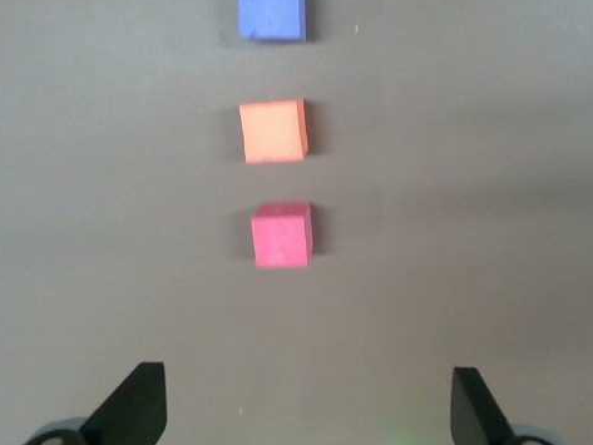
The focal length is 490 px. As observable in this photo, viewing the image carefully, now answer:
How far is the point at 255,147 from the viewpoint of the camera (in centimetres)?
52.1

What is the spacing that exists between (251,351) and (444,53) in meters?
0.452

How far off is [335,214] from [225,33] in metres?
0.245

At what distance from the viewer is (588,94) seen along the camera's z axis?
1.684ft

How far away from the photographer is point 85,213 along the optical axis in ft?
2.091

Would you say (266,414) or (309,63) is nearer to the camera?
(309,63)

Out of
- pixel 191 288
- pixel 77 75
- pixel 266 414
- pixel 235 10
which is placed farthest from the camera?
pixel 266 414

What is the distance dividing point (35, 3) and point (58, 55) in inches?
2.31

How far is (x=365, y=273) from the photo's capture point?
0.615 meters

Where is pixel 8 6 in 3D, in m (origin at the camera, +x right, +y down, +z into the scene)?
(-0.323, -0.243, 0.569)

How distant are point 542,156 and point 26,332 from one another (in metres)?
0.715

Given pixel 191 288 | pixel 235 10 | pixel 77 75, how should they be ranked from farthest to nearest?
1. pixel 191 288
2. pixel 77 75
3. pixel 235 10

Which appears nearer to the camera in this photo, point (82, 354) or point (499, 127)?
point (499, 127)

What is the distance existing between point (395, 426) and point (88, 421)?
63.8 centimetres

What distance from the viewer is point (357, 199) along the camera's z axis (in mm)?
586

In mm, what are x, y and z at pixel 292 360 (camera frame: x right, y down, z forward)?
(-4, 187, 668)

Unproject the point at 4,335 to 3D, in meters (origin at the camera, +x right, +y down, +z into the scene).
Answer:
(-0.403, 0.156, 0.711)

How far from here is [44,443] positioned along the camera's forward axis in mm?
116

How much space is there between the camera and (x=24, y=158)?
2.047ft

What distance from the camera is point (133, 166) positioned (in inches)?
24.01

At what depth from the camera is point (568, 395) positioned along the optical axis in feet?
2.075

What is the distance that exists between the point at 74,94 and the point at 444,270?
19.45 inches

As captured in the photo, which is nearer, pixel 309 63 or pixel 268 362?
pixel 309 63
